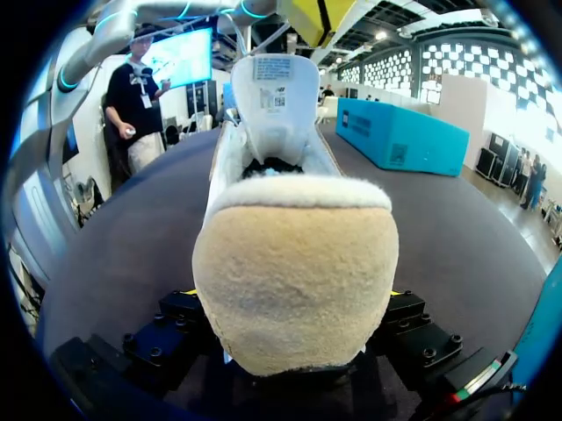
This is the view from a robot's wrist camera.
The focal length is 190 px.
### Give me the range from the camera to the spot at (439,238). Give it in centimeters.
It's roughly 18.5cm from the lens.

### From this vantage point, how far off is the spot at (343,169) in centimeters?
Roughly 34.5cm.

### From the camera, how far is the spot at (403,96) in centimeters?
Estimated at 438.3cm.

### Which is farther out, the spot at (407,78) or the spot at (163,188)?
the spot at (407,78)

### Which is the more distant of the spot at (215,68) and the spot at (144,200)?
Probably the spot at (215,68).

